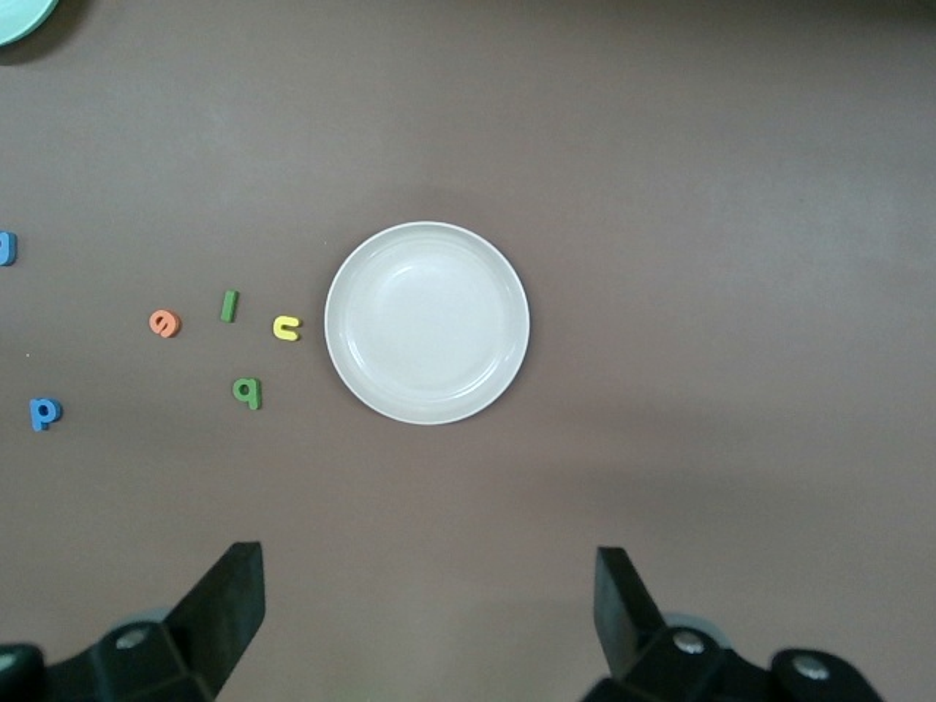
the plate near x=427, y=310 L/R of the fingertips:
Left
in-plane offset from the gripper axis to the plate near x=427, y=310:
Left: 1.1 in / up: 2.2 in
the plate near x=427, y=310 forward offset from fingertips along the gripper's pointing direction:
16.2 in
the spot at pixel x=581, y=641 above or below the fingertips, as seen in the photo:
Below
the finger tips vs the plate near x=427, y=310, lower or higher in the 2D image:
Lower
